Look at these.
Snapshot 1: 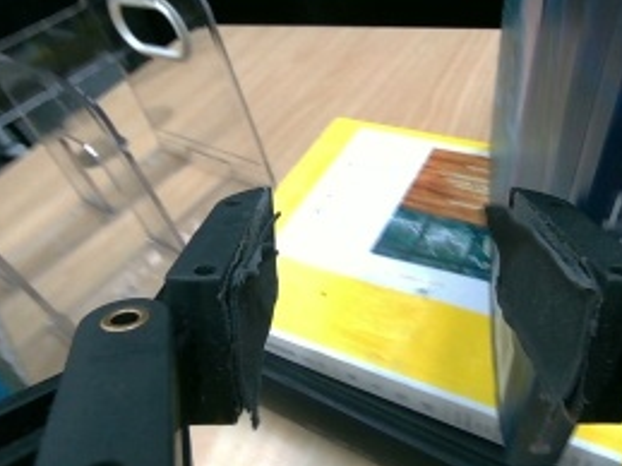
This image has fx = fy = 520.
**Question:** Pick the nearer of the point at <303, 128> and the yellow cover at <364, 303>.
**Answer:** the yellow cover at <364, 303>

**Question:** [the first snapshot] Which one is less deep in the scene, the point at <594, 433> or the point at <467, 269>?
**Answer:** the point at <594, 433>

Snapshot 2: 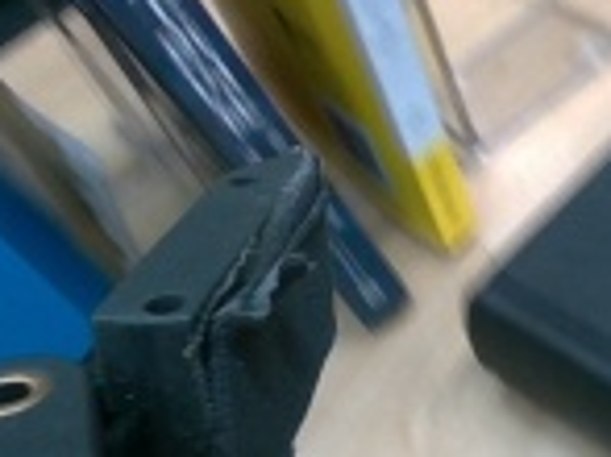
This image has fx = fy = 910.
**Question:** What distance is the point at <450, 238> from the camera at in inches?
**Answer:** approx. 10.7 inches

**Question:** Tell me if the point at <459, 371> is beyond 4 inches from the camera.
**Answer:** yep

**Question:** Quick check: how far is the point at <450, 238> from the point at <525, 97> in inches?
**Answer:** approx. 2.9 inches

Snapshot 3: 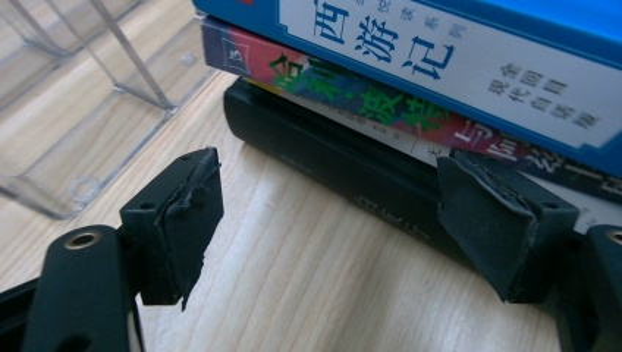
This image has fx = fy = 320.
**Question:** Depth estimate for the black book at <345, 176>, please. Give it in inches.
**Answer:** approx. 5.3 inches

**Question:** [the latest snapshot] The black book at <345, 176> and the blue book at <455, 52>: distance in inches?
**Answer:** approx. 2.7 inches

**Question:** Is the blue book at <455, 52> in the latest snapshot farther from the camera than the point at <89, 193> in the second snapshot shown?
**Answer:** nope

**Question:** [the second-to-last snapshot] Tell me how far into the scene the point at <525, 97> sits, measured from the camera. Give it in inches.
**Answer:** approx. 12.4 inches

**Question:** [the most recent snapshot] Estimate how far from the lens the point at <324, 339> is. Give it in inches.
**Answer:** approx. 5.0 inches

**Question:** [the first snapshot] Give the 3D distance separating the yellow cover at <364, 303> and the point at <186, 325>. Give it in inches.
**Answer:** approx. 5.6 inches

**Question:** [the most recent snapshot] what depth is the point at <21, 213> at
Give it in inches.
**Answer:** approx. 6.4 inches

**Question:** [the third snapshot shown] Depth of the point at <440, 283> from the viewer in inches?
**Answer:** approx. 5.4 inches

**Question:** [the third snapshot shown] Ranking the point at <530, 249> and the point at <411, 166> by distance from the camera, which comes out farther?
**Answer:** the point at <411, 166>

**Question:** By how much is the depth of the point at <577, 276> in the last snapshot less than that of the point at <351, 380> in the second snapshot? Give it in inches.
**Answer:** 7.8 inches

